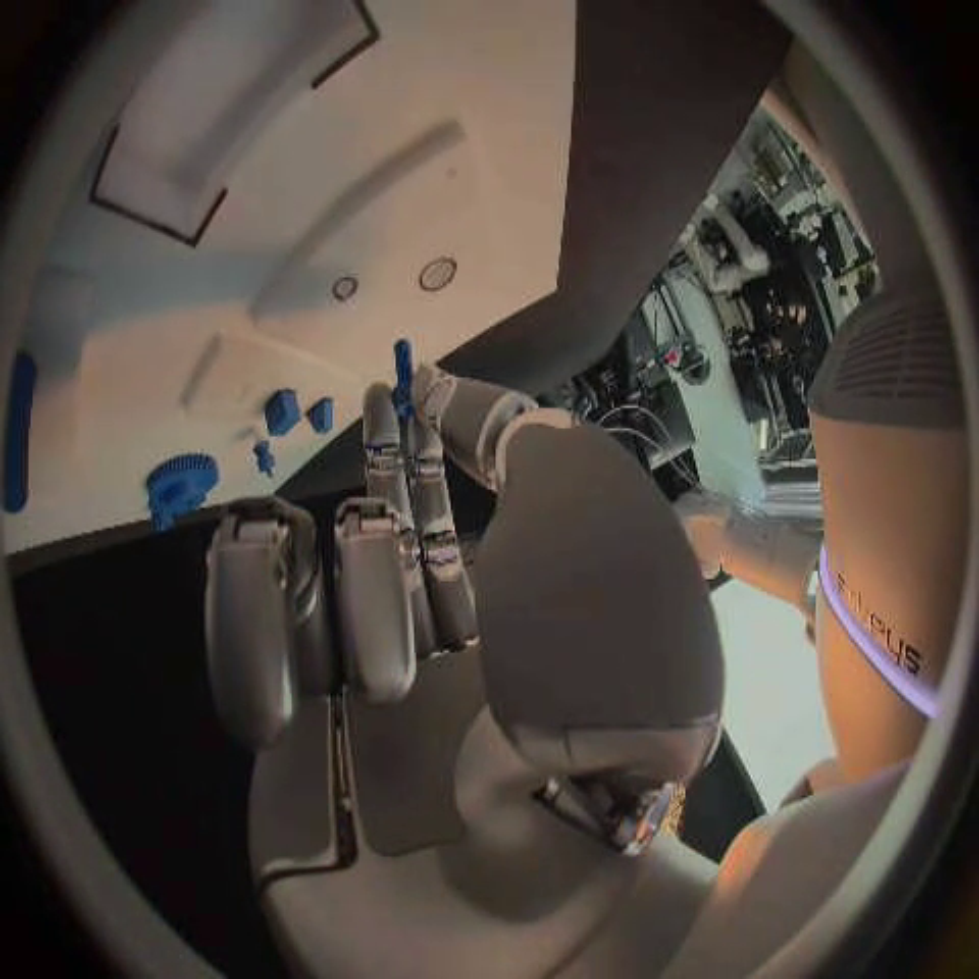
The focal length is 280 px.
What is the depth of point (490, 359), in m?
0.30
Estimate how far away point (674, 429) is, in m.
1.23
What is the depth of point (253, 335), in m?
0.10
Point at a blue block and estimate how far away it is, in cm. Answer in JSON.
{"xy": [284, 413], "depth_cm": 13.8}
